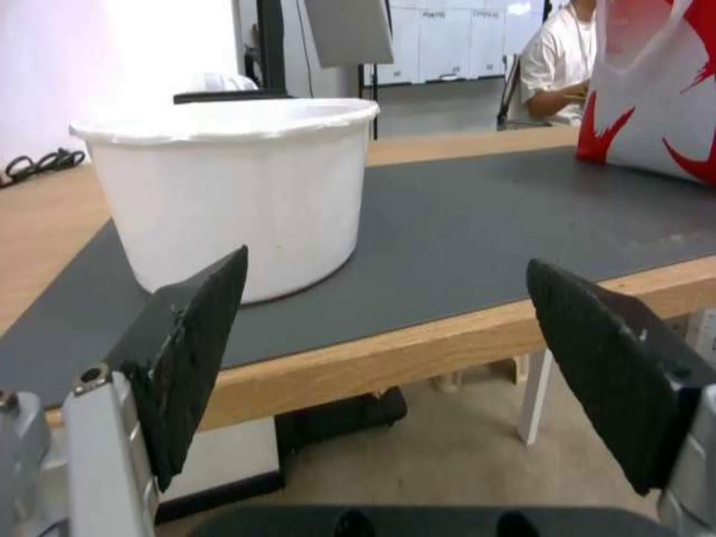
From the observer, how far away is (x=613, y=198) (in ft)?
1.420

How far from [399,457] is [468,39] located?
2639 millimetres

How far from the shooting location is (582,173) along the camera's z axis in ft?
1.768

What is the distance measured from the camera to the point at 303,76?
274.6cm

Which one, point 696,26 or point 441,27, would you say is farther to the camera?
point 441,27

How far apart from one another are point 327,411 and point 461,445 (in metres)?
0.457

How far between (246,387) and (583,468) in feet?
4.098

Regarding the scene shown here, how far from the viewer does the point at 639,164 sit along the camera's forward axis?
0.516 metres

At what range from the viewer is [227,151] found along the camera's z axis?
8.72 inches

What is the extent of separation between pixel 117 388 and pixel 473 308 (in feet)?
0.755

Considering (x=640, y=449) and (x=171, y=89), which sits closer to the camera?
(x=640, y=449)

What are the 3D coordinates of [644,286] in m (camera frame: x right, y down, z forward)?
(0.227, 0.010, 0.282)

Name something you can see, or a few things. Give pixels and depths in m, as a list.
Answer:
- white round bowl (232, 189): 0.233 m
- red-and-white takeout bag (657, 82): 0.448 m

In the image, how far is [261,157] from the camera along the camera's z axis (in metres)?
0.229

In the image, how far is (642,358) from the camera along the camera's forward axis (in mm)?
77

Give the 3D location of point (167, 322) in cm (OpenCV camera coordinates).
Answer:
(-4.7, 1.0, 8.9)

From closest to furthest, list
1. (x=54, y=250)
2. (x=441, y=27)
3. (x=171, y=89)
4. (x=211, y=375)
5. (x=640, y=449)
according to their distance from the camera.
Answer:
1. (x=640, y=449)
2. (x=211, y=375)
3. (x=54, y=250)
4. (x=171, y=89)
5. (x=441, y=27)

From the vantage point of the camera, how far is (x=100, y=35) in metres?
0.685
